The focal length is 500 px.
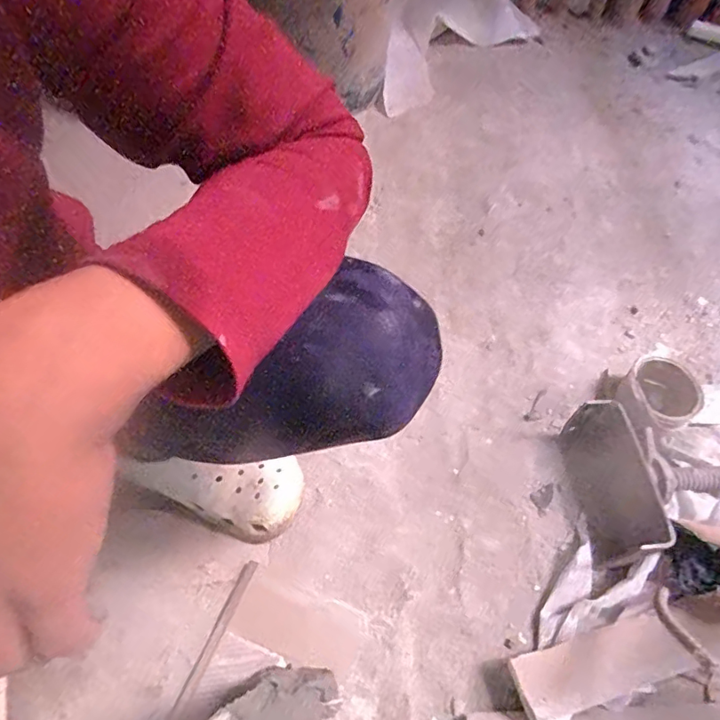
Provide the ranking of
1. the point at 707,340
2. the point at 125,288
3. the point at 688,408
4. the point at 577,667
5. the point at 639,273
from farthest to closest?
the point at 639,273 > the point at 707,340 > the point at 688,408 > the point at 577,667 > the point at 125,288

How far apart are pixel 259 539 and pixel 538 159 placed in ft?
2.930

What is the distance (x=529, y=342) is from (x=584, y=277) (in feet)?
0.650

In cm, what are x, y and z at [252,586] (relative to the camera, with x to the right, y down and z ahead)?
(-11.0, 23.0, 51.2)

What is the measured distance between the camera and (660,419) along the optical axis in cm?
61.0

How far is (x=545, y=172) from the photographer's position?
990mm

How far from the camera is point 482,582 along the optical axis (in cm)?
54.1

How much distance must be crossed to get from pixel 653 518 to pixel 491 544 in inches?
6.59

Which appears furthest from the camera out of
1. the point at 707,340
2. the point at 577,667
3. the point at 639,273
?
the point at 639,273

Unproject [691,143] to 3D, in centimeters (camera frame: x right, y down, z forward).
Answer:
(72.1, -47.1, 109.8)

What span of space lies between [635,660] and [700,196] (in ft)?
2.965

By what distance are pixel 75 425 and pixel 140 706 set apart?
1.380ft

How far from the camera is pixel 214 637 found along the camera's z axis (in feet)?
1.586

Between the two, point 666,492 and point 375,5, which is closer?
point 666,492

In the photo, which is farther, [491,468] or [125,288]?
[491,468]

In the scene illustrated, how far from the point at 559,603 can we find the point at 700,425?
0.315m

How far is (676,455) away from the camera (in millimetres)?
613

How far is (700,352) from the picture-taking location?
0.731 meters

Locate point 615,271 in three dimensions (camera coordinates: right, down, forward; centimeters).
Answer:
(43.2, -15.0, 85.3)

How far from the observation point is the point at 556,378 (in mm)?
693

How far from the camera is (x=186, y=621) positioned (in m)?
0.496

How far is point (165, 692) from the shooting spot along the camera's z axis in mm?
461

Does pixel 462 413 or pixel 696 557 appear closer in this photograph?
pixel 696 557
